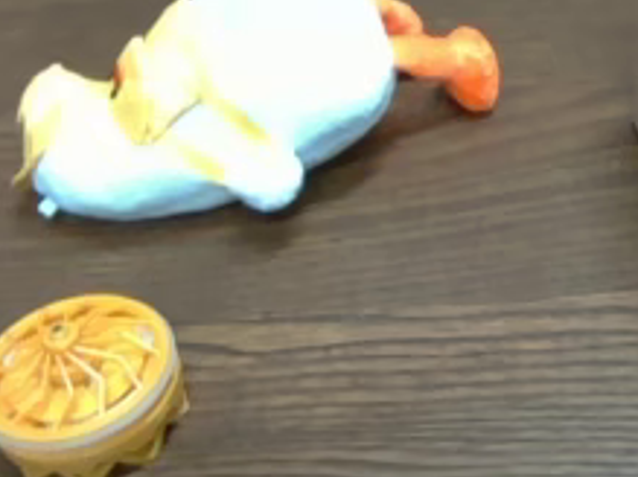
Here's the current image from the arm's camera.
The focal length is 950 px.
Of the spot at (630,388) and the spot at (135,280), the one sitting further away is the spot at (135,280).
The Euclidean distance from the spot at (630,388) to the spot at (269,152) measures 13.9 centimetres.
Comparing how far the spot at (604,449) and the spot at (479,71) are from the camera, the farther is the spot at (479,71).
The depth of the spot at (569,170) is 34.6 centimetres.
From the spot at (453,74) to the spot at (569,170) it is 5.7 centimetres.
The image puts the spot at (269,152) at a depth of 32.1 centimetres.
